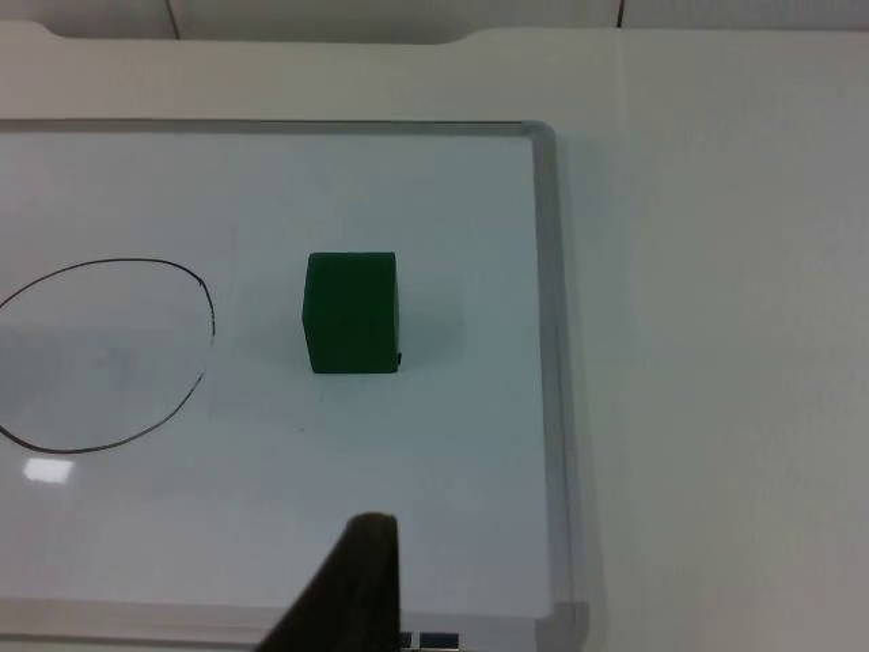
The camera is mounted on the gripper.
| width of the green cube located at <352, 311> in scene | 5 centimeters. |
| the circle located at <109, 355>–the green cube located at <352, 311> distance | 16 centimeters. |
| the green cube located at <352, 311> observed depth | 43 centimeters. |
